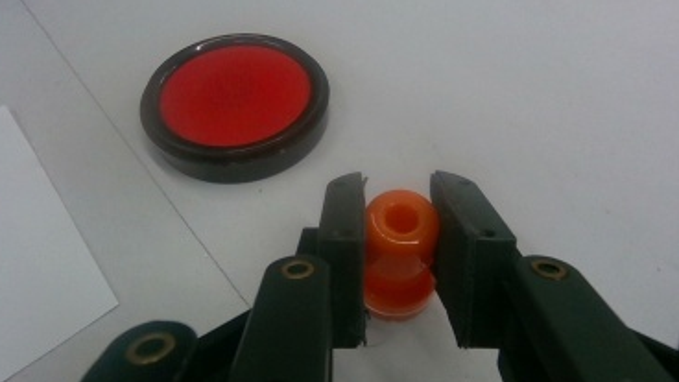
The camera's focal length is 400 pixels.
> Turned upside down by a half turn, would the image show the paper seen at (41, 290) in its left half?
no
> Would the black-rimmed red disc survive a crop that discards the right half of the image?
yes
